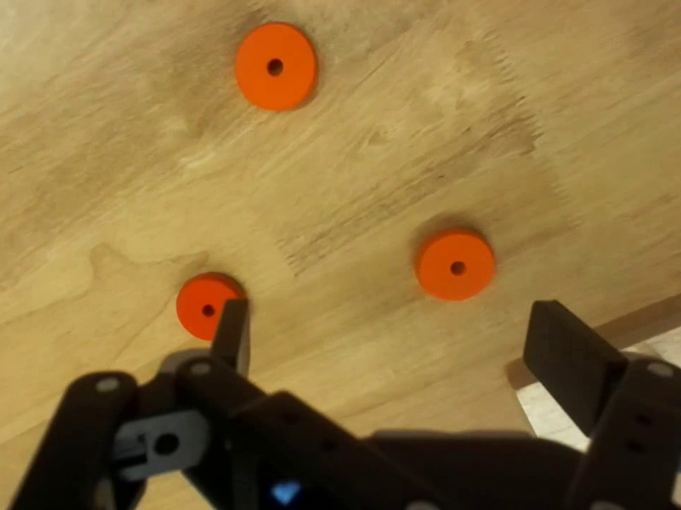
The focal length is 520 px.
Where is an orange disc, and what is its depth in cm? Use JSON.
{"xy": [277, 55], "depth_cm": 22.7}
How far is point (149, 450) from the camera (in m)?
0.112
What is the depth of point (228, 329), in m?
0.133
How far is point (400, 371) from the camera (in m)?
0.284
